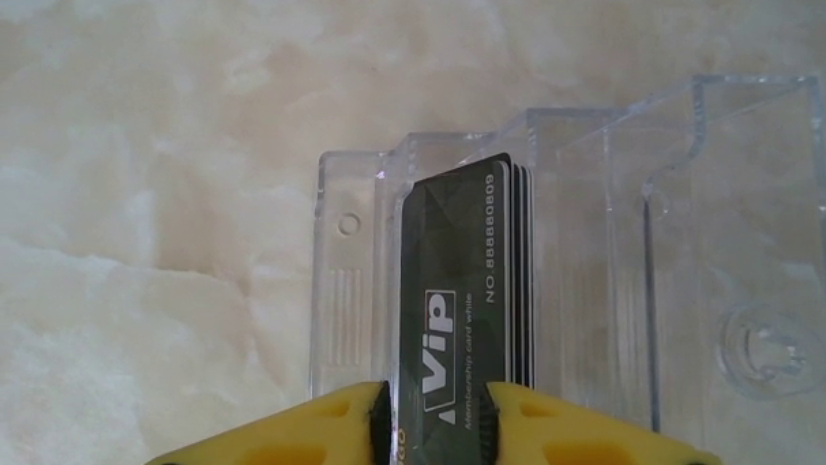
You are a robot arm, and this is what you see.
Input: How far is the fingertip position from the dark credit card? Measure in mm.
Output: 43
